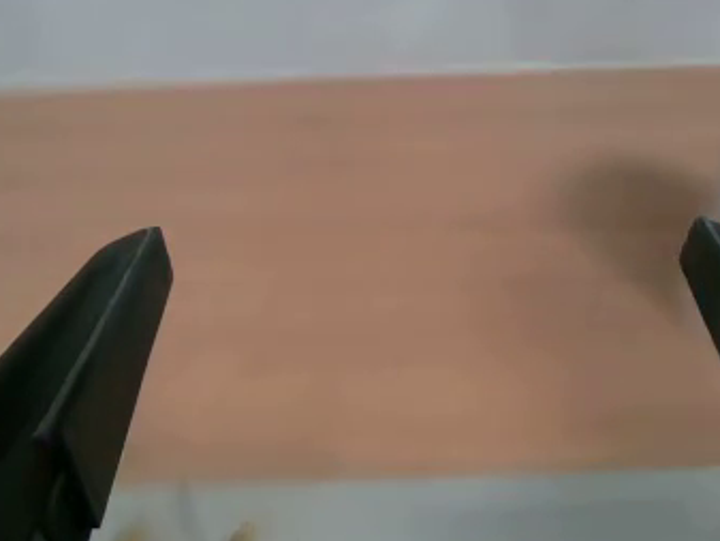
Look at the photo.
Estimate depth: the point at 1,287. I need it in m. 0.553 m
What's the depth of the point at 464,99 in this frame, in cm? 78.0 cm
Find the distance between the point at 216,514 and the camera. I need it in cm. 43.3 cm
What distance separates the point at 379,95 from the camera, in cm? 79.3 cm
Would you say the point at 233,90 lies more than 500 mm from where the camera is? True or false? true
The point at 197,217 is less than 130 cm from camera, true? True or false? true
